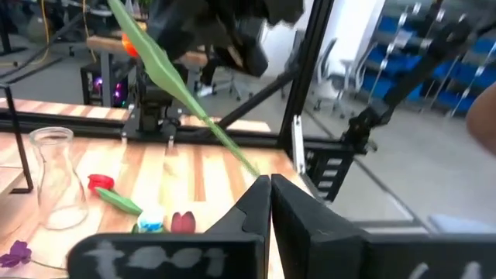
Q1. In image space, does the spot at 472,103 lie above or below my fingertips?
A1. above

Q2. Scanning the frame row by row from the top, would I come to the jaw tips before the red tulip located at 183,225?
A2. yes

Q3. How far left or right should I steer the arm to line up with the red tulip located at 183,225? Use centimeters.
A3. 11.0 cm left

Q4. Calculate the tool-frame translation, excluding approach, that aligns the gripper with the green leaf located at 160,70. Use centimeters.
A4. 7.4 cm left, 4.3 cm up

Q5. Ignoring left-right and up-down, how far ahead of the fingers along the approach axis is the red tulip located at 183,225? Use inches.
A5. about 8.3 in

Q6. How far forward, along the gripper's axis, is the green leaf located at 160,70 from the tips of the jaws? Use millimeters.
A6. about 89 mm

